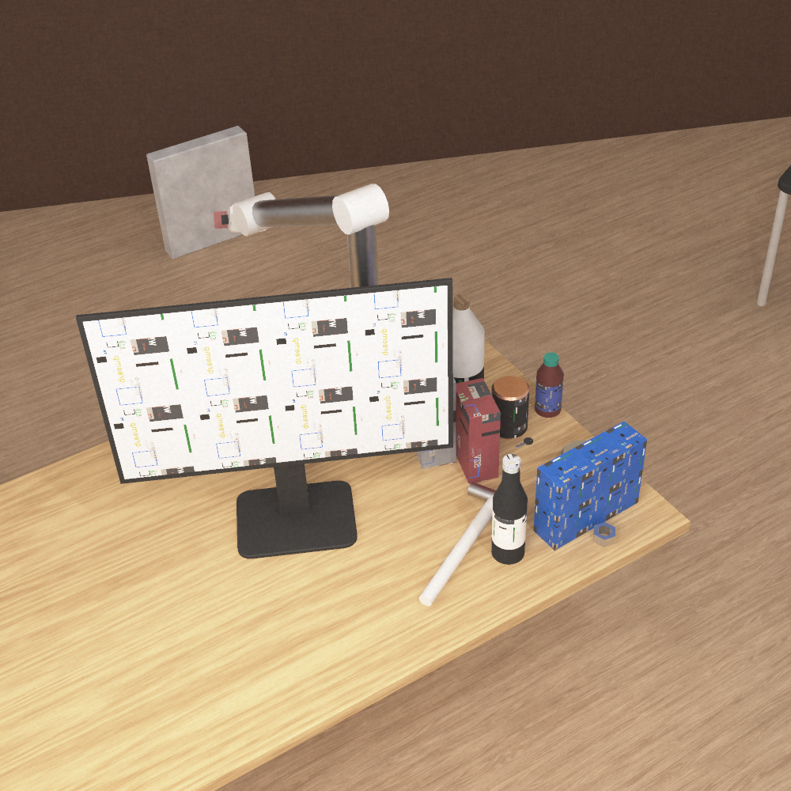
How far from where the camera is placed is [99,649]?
1965 millimetres

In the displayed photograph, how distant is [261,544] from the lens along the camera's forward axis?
2119 millimetres

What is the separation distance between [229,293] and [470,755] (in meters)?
1.955

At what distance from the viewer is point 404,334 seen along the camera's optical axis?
191.5cm

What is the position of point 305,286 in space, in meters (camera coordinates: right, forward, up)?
(-0.311, 4.012, 0.376)

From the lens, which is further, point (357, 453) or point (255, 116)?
point (255, 116)

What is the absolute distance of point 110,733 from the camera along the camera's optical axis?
6.039 feet

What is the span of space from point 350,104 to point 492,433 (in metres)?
2.580

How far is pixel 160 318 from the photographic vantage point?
6.018 feet

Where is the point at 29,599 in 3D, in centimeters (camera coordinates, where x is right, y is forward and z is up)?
(-64.8, 205.3, -36.2)

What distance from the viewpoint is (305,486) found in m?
2.128

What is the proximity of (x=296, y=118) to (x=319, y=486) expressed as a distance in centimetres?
252.7

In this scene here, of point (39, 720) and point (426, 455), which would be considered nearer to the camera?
point (39, 720)

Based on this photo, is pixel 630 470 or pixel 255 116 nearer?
pixel 630 470

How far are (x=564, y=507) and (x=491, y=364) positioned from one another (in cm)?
54.6

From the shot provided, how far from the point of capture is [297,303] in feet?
6.060

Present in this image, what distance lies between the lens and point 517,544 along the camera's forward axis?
204.5 cm
